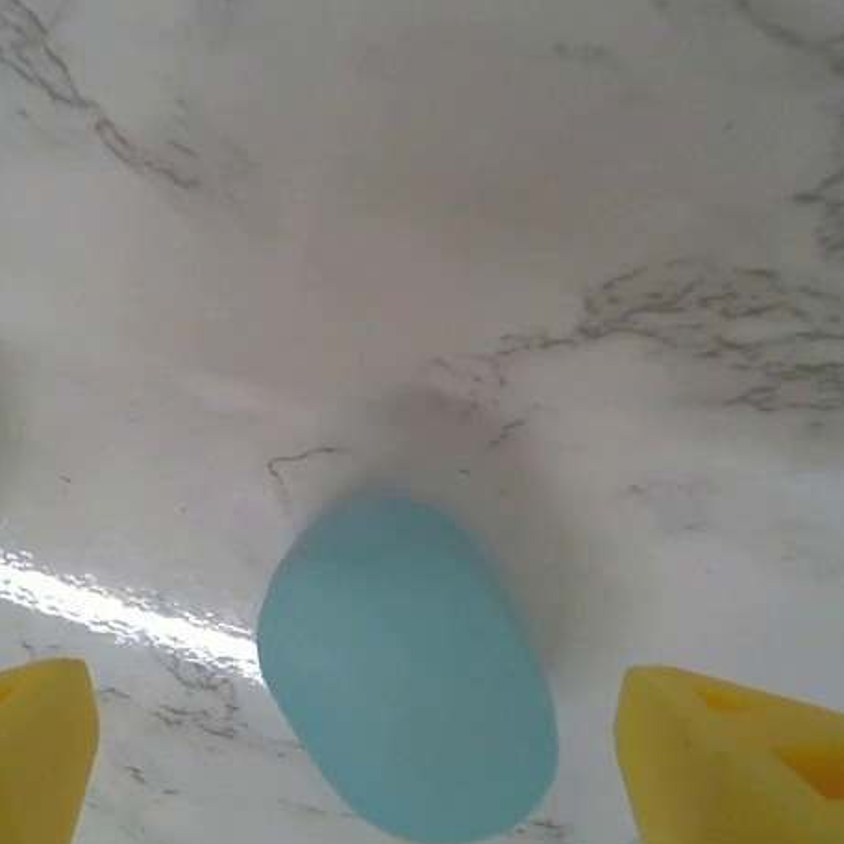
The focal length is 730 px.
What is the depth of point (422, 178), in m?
0.119
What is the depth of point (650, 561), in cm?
13.1
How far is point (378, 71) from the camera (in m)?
0.116
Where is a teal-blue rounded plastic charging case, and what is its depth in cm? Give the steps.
Location: (398, 659)
Edges: (300, 741), (515, 613)
Size in the image = √((515 − 300)² + (741 − 613)²) = 250 px
True size ≈ 4.1 cm
Distance = focal length × true size / size in the image = 730 × 4.1 / 250 = 12.0 cm
